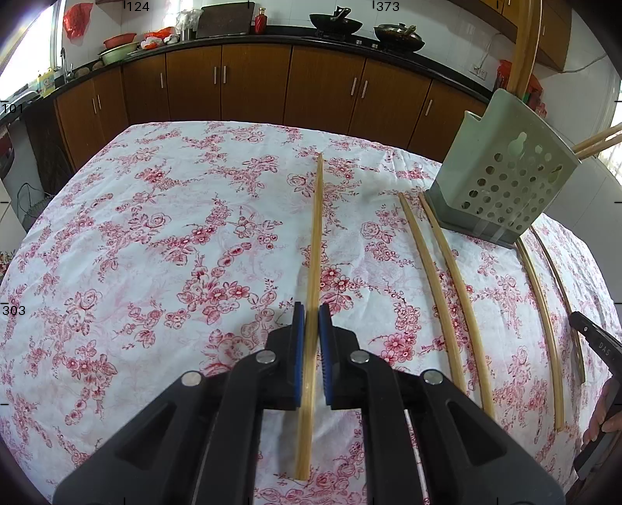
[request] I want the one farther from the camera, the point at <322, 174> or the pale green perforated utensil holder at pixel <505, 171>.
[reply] The point at <322, 174>.
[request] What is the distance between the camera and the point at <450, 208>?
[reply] 18.7 cm.
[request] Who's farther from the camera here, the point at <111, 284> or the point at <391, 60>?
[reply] The point at <391, 60>.
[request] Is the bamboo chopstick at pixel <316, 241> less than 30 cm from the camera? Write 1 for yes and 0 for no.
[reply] 1
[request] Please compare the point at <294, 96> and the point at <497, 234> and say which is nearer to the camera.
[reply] The point at <497, 234>.
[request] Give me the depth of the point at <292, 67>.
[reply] 93.3 cm.
